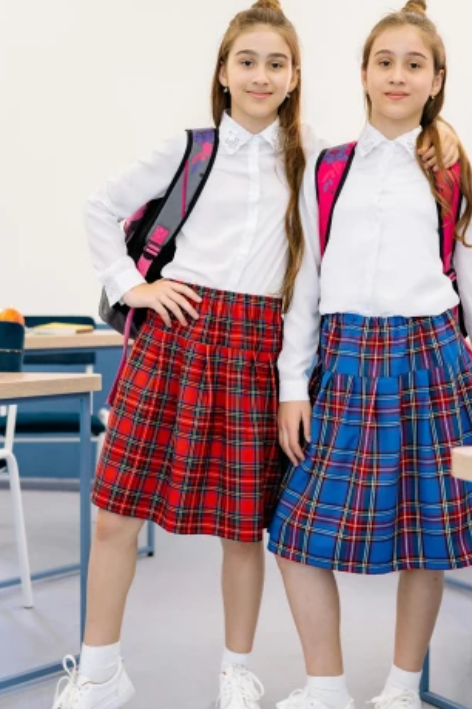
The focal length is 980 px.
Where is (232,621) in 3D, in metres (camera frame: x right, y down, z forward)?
(-0.01, 0.52, 1.94)

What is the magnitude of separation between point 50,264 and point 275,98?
2877 mm

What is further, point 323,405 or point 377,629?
point 377,629

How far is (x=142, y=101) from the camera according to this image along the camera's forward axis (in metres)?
4.47

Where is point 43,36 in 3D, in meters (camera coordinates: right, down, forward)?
(-0.88, -1.46, 4.46)

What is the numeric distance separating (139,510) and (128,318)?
364 millimetres

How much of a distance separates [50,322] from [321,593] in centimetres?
234

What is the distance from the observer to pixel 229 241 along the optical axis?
1815 millimetres

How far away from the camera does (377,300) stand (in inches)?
67.3

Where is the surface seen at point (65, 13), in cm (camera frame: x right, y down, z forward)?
(-78, -156, 444)

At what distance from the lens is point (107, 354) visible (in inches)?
179

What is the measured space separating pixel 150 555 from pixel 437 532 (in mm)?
1765

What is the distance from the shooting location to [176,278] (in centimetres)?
185

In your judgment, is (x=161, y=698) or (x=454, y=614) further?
(x=454, y=614)

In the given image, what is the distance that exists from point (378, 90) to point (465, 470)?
2.67 feet

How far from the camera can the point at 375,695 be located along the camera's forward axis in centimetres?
208

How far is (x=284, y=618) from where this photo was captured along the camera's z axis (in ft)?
8.68

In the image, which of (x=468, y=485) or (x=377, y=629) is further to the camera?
(x=377, y=629)

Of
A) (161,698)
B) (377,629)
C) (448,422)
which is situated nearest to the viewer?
(448,422)

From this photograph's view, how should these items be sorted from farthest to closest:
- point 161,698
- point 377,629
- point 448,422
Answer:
point 377,629 → point 161,698 → point 448,422

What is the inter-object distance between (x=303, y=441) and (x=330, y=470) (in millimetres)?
88

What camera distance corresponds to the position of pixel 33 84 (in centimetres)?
448

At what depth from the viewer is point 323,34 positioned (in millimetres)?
4392
